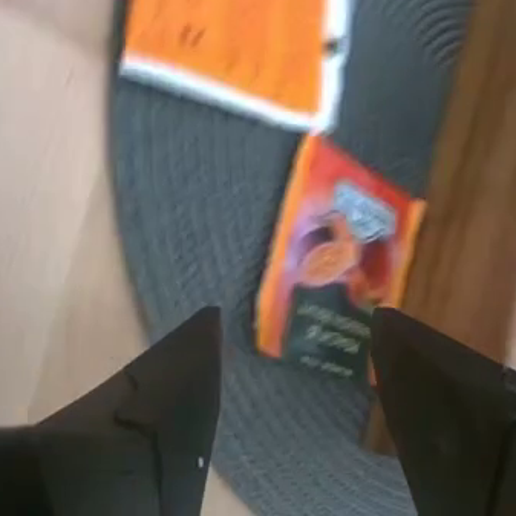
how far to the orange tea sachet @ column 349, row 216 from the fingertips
Around 7.5 centimetres, I'd say.

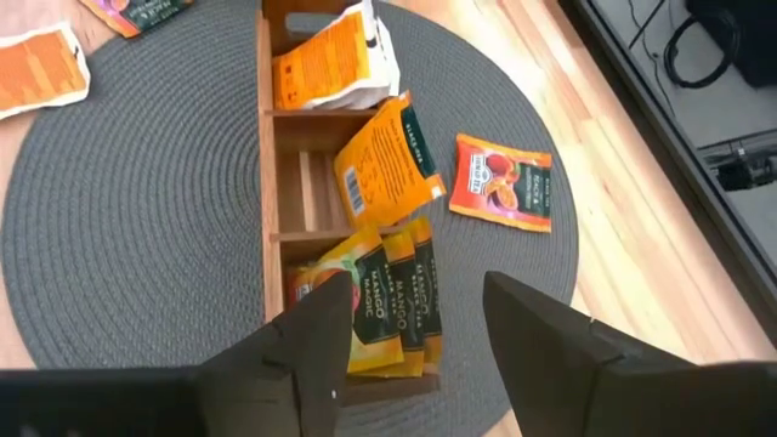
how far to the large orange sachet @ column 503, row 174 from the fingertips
Around 20.5 centimetres, I'd say.

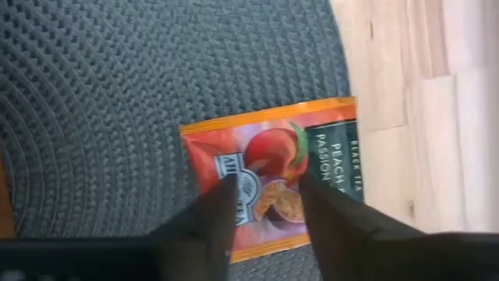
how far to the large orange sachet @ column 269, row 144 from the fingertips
Around 2.4 centimetres, I'd say.

